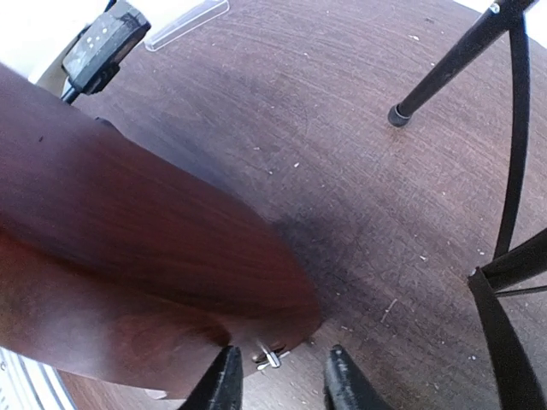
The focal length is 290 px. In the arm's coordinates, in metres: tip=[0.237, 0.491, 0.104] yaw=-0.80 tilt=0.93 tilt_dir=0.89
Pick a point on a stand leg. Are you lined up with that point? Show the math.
Stand leg: pixel (494, 19)
Spot straight below the gripper: (306, 353)
Offset right in the image ~ 0.103 m
Offset up in the image ~ 0.108 m
Image right, in the arm's axes = (cos(yaw), sin(yaw)) = (cos(-0.80), sin(-0.80)) = (0.697, -0.717)
Image up, in the arm's axes = (-sin(yaw), cos(yaw)) = (0.717, 0.697)
Move = offset right * image right + offset up * image up = 0.103 * (0.697, -0.717) + 0.108 * (0.717, 0.697) = (0.149, 0.001) m
Goal = tip + move = (0.237, 0.491) + (0.149, 0.001) = (0.386, 0.492) m
Distance to move = sqrt(0.149**2 + 0.001**2) = 0.149 m
Lined up (within 0.02 m)? 0.149 >= 0.02, so no
